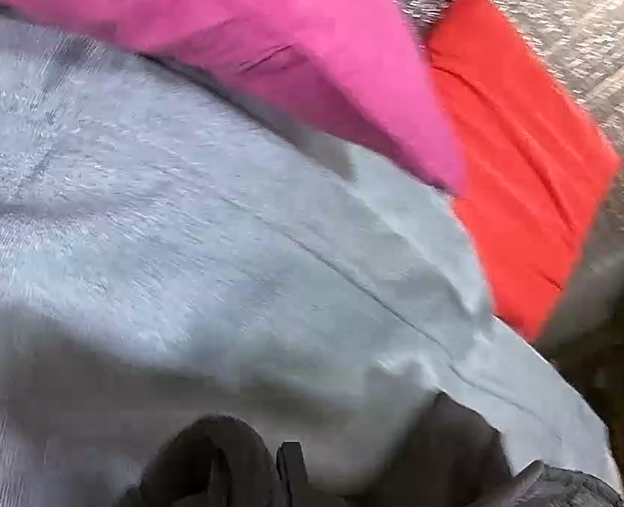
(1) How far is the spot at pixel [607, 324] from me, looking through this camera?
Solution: Approx. 965 millimeters
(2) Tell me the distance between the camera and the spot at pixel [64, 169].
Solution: Approx. 177 millimeters
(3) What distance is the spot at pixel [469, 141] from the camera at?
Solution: Approx. 540 millimeters
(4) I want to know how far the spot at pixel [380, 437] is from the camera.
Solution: Approx. 235 millimeters
